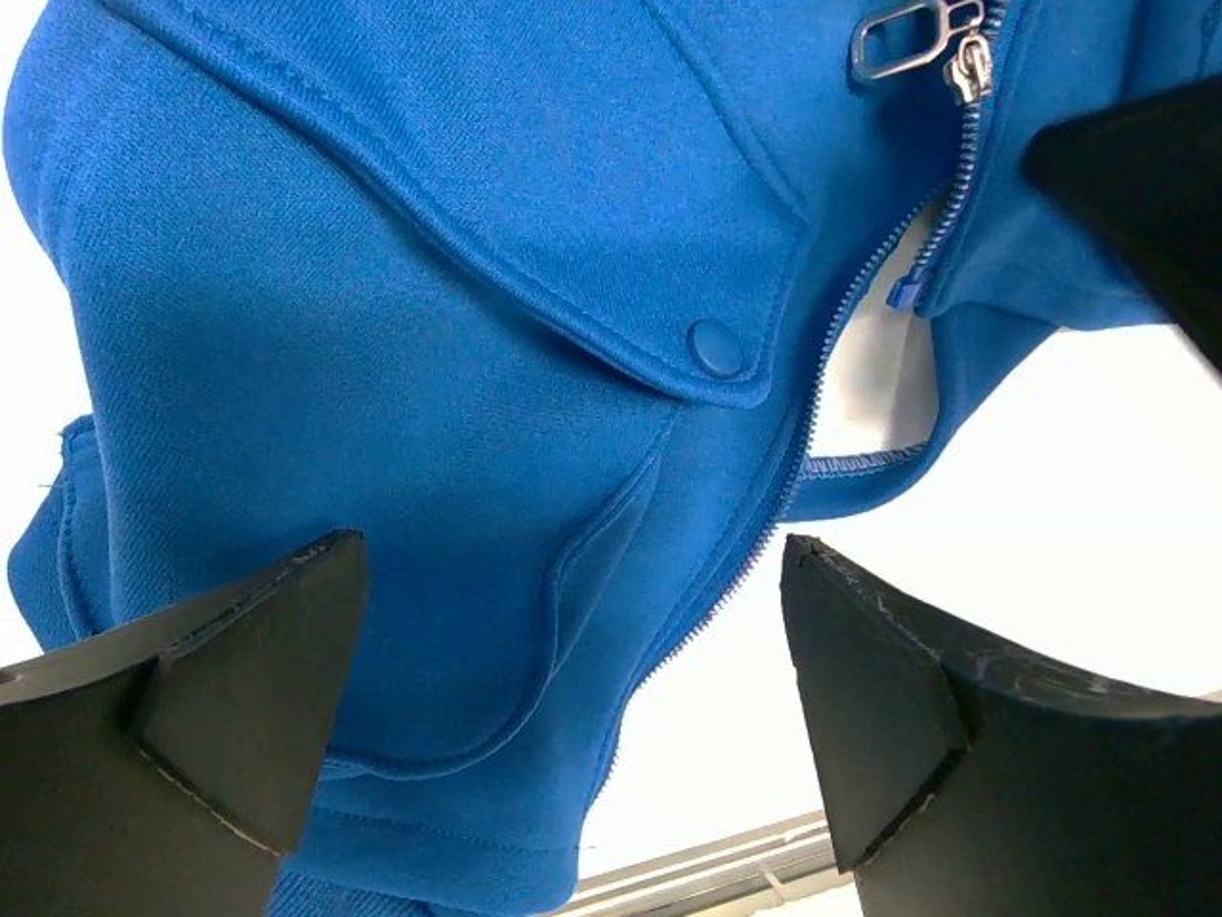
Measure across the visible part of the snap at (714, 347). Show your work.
Physical size ~ 1.7 cm
Opposite edges: (692, 325), (740, 374)
Size in the image = sqrt((740 - 692)**2 + (374 - 325)**2) = 69 px
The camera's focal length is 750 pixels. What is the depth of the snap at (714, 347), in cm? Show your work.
Distance from the camera = focal length * physical size / size in the image = 750 * 1.7 / 69 = 18.5 cm
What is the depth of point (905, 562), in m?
0.282
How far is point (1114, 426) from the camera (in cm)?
30.0
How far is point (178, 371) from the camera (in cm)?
12.8
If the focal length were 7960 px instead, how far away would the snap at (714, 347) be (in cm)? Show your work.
Distance from the camera = focal length * physical size / size in the image = 7960 * 1.7 / 69 = 196.1 cm
